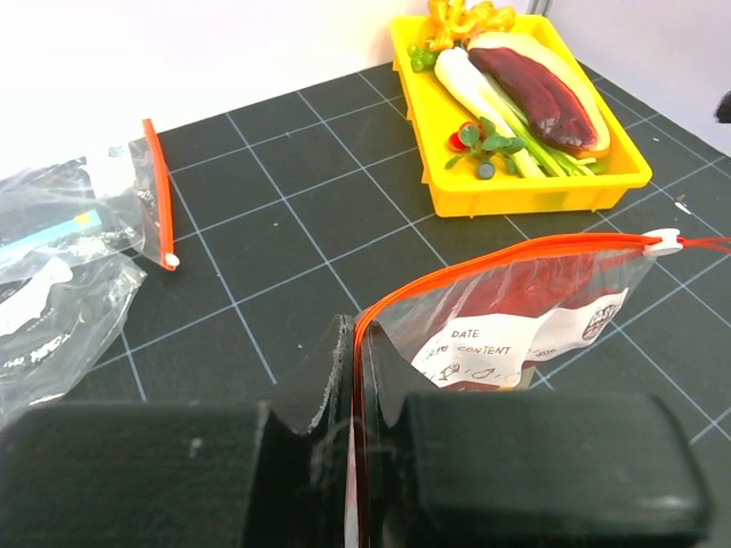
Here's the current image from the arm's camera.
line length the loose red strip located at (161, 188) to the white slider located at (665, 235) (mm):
483
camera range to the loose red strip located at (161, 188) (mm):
504
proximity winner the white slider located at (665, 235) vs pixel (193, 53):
white slider located at (665, 235)
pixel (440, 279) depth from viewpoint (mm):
164
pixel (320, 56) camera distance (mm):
658
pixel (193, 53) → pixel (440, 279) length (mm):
547
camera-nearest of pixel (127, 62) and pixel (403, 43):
pixel (127, 62)
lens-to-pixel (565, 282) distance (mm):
191
